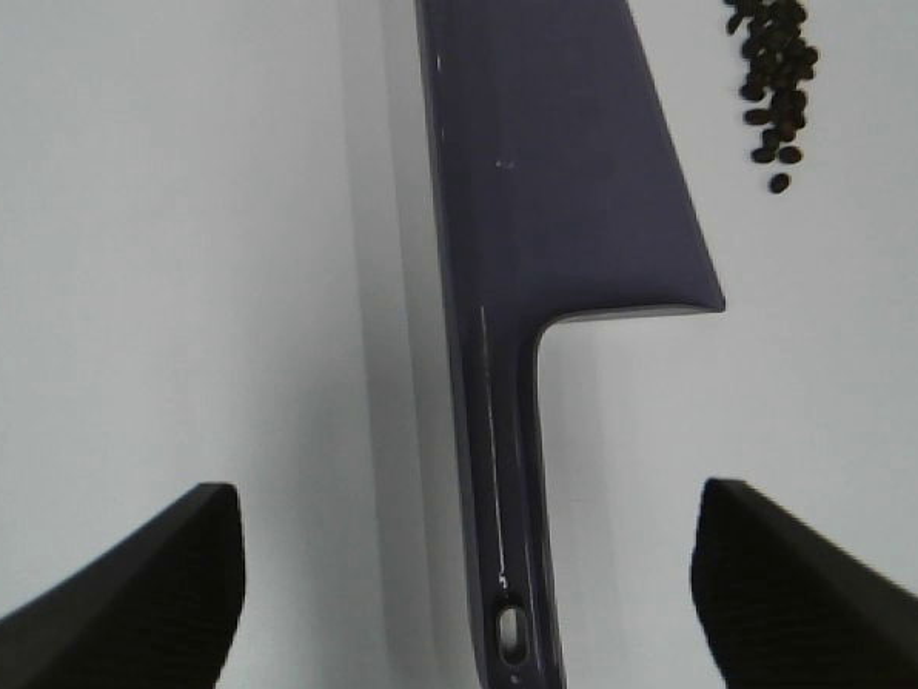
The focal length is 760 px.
[INFO] the dustpan handle forward distance from tips along the gripper's axis (centimeters): 14
[INFO] delta to the beans (gripper frame) (centimeters): right by 14, up by 6 and forward by 25
[INFO] required lateral move for the dustpan handle: right
